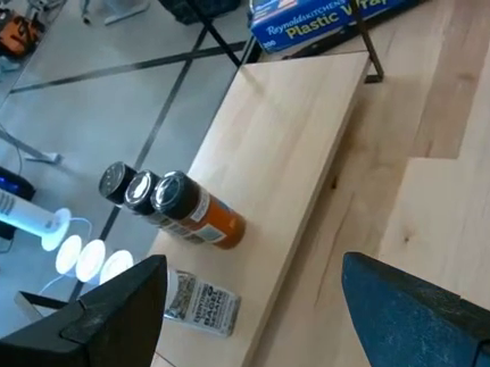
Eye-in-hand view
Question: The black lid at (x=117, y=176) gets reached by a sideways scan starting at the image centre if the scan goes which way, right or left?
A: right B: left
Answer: B

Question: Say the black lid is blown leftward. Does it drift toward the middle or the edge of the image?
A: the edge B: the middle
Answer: A

